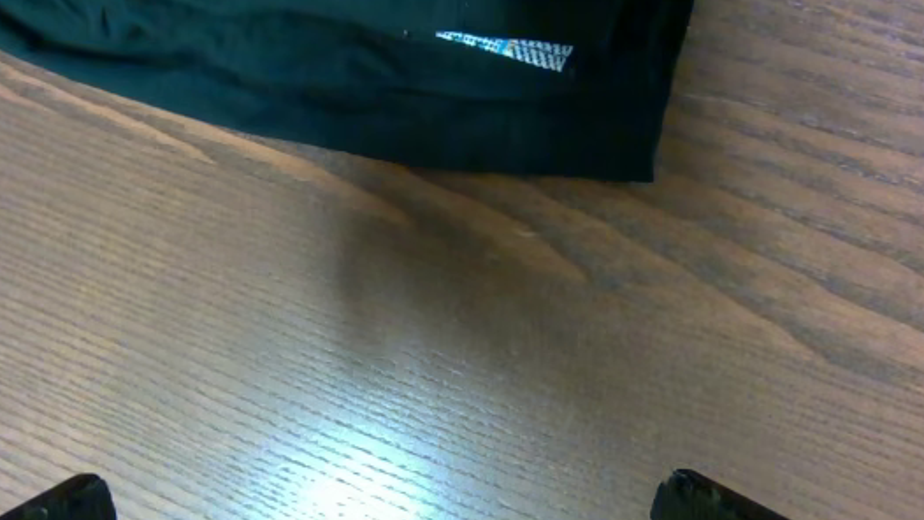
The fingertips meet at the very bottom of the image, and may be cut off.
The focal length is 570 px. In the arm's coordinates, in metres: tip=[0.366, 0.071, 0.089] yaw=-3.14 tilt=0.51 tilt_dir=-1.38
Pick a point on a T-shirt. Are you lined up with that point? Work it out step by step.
T-shirt: at (469, 78)
Spot straight below the gripper: (411, 412)
Gap right in the picture ≈ 0.019 m
Gap up in the picture ≈ 0.107 m
Picture right, in the arm's axes = (cos(yaw), sin(yaw)) = (cos(-3.14), sin(-3.14)) = (-1.000, -0.002)
Picture up, in the arm's axes = (-sin(yaw), cos(yaw)) = (0.002, -1.000)
Move = gap right × picture right + gap up × picture up = 0.019 × (-1.000, -0.002) + 0.107 × (0.002, -1.000) = (-0.019, -0.107) m
Goal = tip + move = (0.366, 0.071) + (-0.019, -0.107) = (0.347, -0.036) m
Distance to move = √((-0.019)² + (-0.107)²) = 0.109 m
Lined up (within 0.02 m)? 0.109 ≥ 0.02, so no
